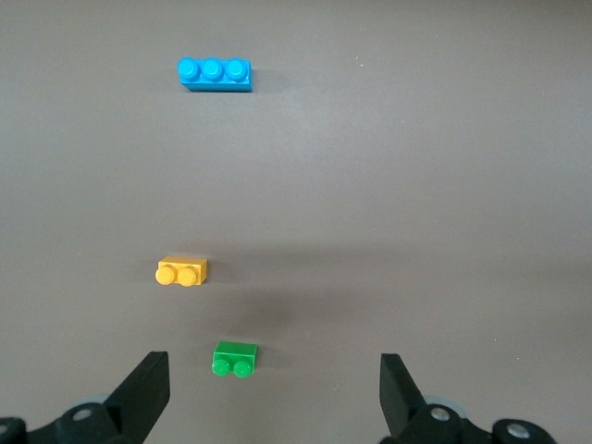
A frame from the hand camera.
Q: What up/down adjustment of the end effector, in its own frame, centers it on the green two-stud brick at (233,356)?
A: down by 0.169 m
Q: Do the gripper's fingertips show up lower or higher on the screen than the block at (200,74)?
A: lower
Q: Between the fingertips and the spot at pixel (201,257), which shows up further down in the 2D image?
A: the fingertips
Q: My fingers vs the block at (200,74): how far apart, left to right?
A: left by 0.122 m
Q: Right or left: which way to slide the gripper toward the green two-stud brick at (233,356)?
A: left
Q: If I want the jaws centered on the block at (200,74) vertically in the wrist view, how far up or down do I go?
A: up by 0.236 m
